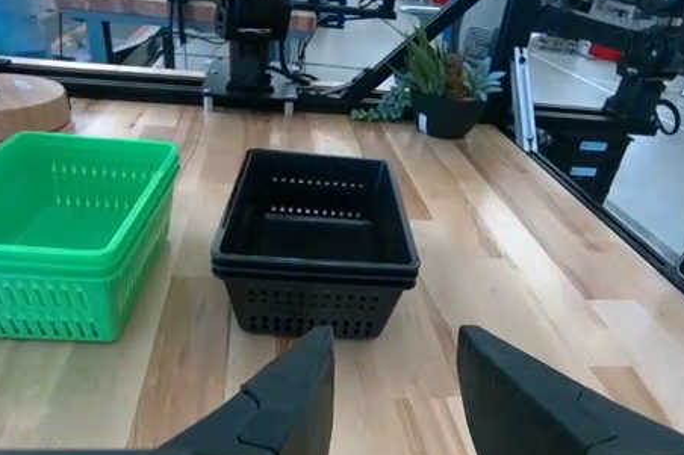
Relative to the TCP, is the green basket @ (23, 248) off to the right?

no

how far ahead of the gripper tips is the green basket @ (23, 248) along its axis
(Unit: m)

approximately 0.134m

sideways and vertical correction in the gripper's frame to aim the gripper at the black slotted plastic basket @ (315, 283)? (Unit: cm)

3.5cm to the left and 5.0cm down

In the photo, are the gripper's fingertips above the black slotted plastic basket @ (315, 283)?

no

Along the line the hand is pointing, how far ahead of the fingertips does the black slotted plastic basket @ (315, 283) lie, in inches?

approximately 6.5in

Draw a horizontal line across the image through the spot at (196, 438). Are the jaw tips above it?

yes

